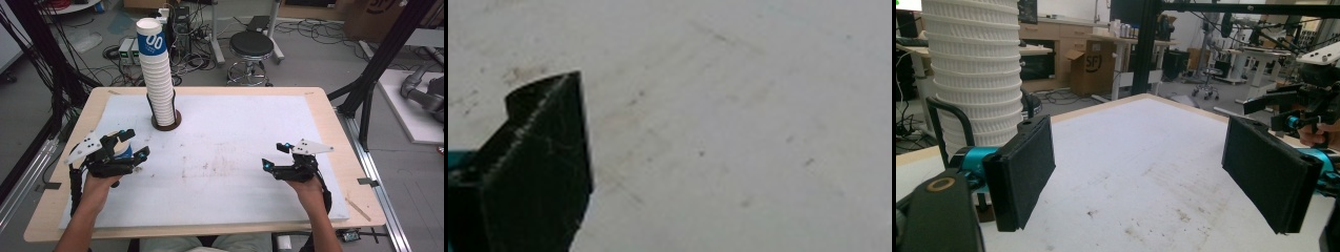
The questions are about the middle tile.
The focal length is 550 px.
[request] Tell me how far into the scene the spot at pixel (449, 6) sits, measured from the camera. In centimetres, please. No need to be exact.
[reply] 33 cm
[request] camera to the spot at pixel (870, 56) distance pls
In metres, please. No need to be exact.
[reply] 0.26 m
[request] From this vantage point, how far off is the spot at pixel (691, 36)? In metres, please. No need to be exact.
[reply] 0.29 m
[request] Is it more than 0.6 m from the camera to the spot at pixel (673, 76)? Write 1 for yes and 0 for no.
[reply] 0
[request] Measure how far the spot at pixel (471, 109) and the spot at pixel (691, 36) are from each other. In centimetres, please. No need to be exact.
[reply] 11 cm
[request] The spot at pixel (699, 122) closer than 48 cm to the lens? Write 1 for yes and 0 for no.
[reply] 1
